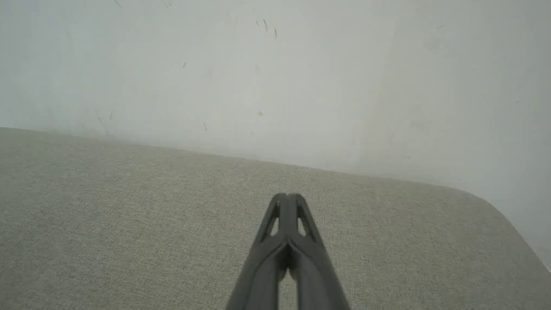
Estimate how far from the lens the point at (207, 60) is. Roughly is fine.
20in
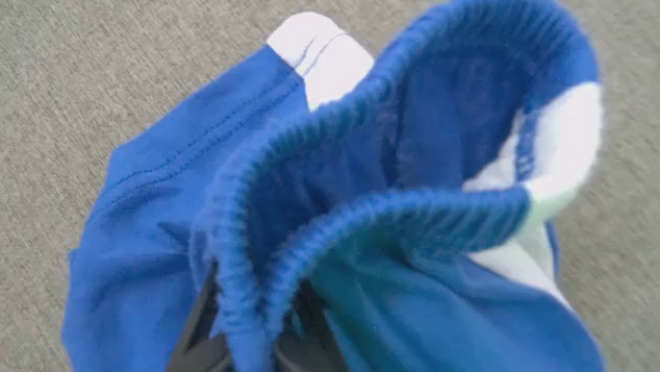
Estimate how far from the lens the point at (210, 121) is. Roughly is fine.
7in
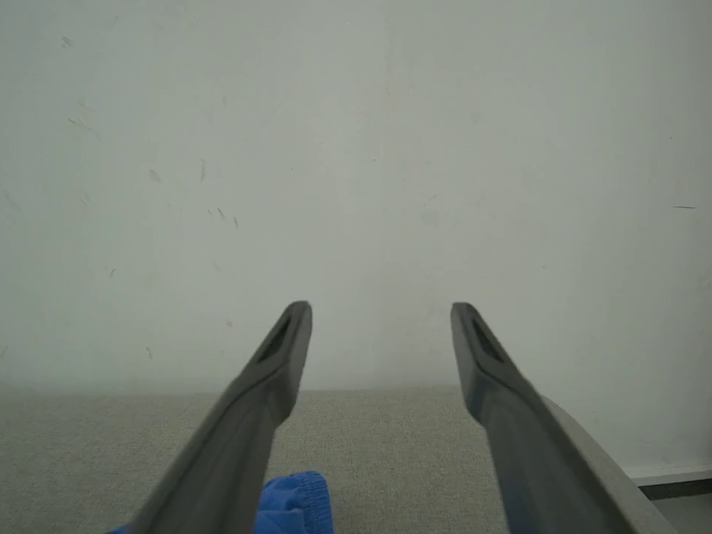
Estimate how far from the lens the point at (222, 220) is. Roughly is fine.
20in
